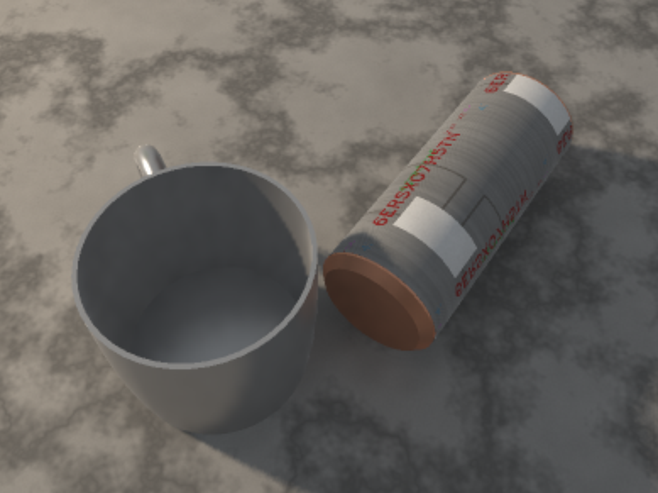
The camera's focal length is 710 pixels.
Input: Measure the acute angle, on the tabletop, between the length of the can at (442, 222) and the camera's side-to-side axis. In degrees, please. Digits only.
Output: 54
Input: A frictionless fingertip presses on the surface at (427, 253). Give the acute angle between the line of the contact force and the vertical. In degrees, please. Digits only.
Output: 23
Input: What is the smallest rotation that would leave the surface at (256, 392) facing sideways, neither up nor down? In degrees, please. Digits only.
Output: 3
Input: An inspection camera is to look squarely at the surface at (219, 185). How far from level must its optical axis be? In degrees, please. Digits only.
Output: 0
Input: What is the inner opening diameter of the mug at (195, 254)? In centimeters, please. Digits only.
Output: 8.1
